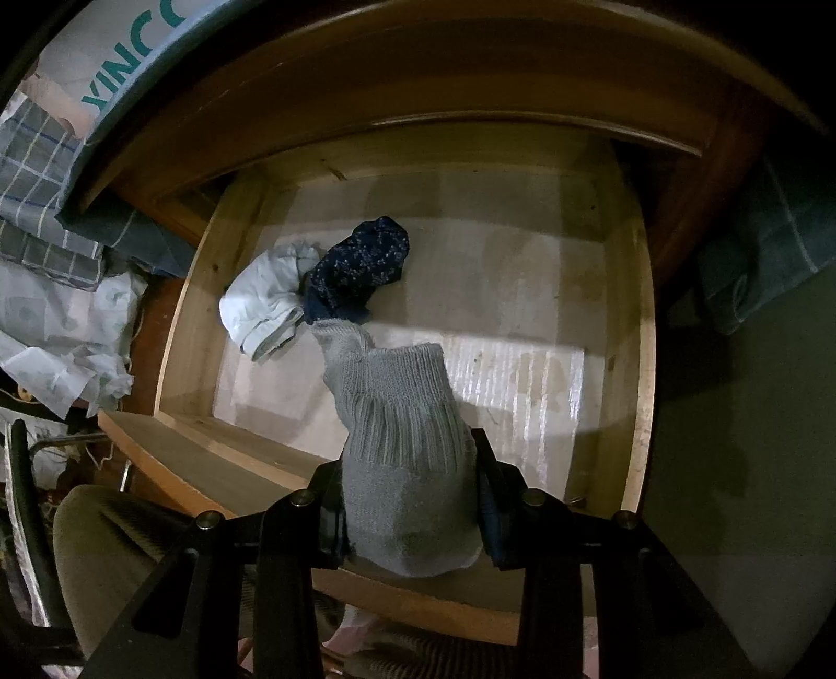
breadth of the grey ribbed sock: 4.0 cm
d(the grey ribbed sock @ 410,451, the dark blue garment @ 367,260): 17.7 cm
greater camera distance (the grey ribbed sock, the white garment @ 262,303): the white garment
